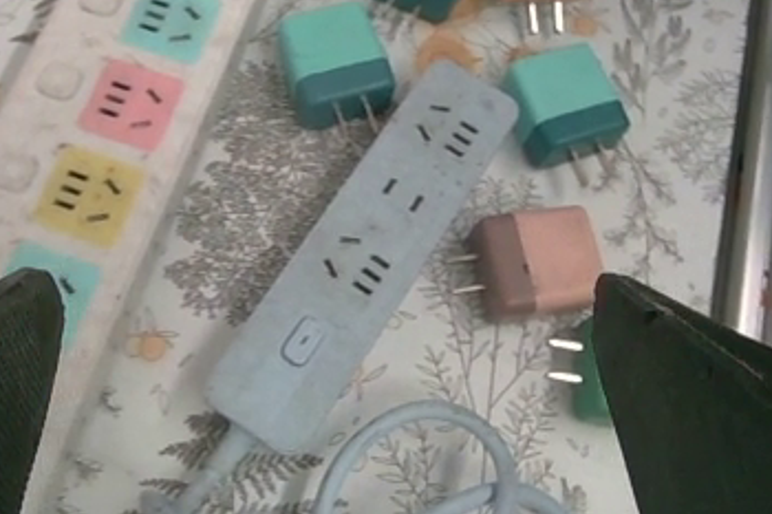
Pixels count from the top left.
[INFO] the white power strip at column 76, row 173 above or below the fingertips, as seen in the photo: above
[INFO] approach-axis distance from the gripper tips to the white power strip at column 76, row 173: 5.4 inches
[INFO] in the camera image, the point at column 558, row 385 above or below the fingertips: below
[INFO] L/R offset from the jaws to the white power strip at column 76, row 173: 3.8 inches to the left
